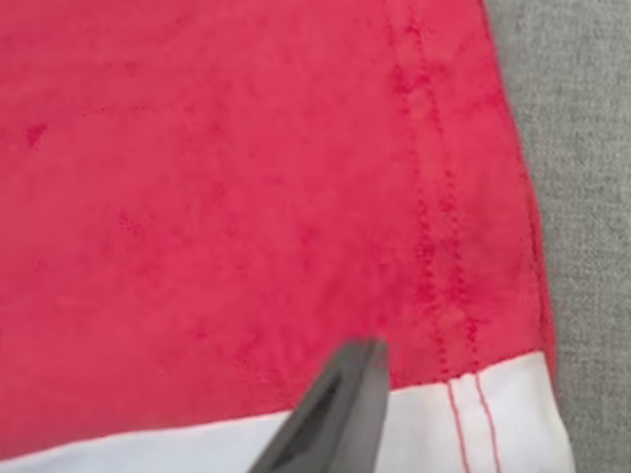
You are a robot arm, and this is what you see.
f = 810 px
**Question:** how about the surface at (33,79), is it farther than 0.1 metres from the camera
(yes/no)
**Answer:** yes

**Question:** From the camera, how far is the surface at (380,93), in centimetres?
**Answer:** 15 centimetres

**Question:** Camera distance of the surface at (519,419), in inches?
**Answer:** 5 inches

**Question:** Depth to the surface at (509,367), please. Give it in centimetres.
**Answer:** 13 centimetres

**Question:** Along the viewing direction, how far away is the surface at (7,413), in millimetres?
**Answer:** 156 millimetres

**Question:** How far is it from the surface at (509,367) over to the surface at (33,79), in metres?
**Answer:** 0.11 metres

